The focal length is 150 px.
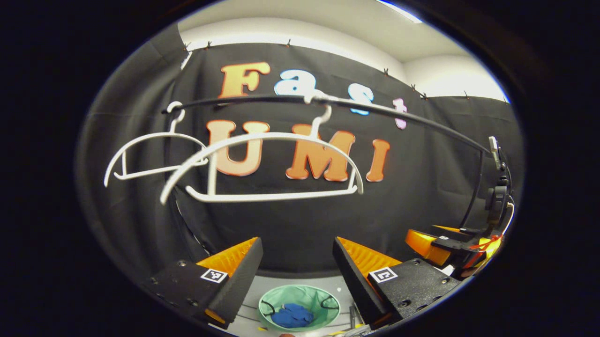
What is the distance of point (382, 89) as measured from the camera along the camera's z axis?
1.896 feet

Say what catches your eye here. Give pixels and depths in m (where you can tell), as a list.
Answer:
- black rail (376, 108)
- black cloth wall (281, 224): 0.749 m
- round pale green laundry hamper (324, 300)

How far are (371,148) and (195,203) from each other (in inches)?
37.44

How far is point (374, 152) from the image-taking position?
66.4cm

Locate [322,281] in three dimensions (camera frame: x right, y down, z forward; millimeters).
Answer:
(211, 1148, 1017)

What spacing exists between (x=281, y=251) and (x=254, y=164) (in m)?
0.636

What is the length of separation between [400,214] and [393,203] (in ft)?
0.340

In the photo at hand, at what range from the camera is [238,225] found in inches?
27.68

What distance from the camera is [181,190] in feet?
1.987

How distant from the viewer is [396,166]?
68.2cm

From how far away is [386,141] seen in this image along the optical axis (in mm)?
647

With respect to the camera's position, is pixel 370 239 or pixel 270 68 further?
pixel 370 239

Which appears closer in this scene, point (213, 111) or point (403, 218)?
point (213, 111)

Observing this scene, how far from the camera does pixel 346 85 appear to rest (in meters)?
0.612

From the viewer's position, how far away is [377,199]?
734mm

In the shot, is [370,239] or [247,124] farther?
[370,239]

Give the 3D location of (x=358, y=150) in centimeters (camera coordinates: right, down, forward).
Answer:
(27.9, -11.6, 66.3)

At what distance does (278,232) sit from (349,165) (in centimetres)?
55.6
